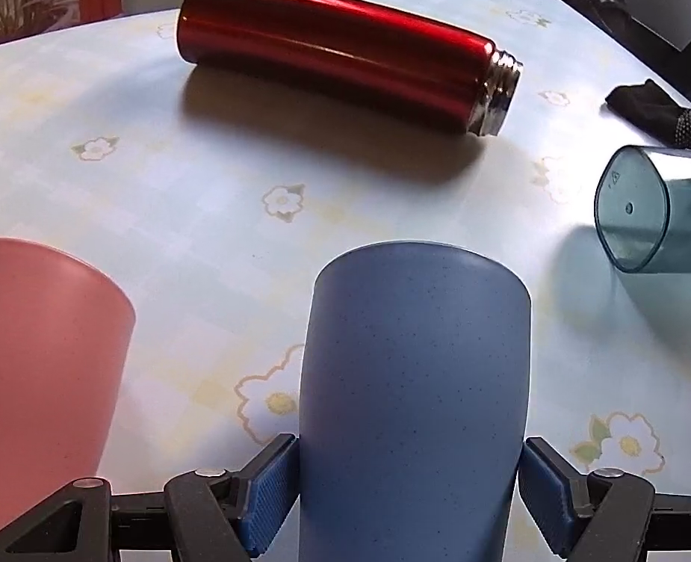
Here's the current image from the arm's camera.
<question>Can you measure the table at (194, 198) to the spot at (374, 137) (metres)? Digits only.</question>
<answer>0.108</answer>
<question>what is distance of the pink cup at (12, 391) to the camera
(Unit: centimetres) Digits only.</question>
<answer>13.1</answer>
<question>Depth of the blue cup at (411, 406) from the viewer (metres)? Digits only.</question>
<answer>0.118</answer>
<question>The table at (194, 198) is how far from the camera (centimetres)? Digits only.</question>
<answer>26.1</answer>
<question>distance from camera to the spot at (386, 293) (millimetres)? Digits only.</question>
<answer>130</answer>
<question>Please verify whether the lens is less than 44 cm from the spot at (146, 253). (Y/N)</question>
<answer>Y</answer>
